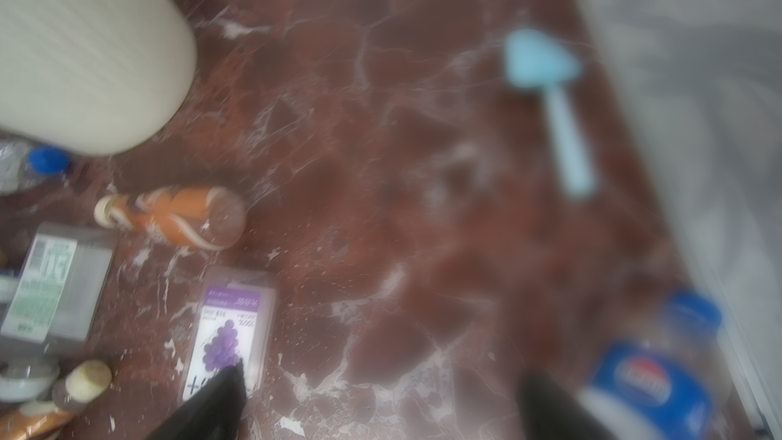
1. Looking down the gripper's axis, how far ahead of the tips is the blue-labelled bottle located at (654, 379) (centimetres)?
Approximately 6.1 centimeters.
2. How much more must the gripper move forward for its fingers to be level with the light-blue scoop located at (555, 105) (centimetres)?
Approximately 25.2 centimeters.
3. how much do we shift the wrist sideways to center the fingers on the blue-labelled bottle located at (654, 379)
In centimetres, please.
Right: 18.1 centimeters.
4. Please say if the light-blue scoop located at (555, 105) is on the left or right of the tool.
Right.
